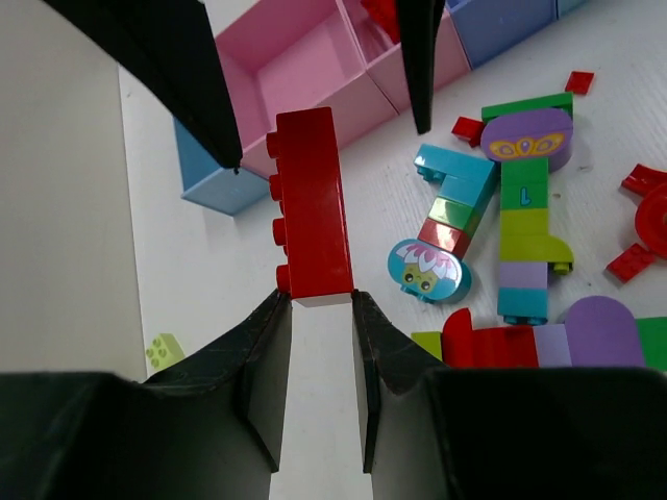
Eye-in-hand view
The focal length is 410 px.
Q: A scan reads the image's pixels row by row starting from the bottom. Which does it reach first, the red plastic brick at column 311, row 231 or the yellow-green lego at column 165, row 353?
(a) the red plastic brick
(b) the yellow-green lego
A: (b)
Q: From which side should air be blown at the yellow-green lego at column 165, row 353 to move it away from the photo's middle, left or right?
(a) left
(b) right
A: (b)
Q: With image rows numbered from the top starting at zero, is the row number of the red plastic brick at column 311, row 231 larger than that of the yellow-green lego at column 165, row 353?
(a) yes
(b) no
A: (b)
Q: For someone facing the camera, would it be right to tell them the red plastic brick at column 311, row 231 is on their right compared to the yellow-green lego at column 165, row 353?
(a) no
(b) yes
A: (a)
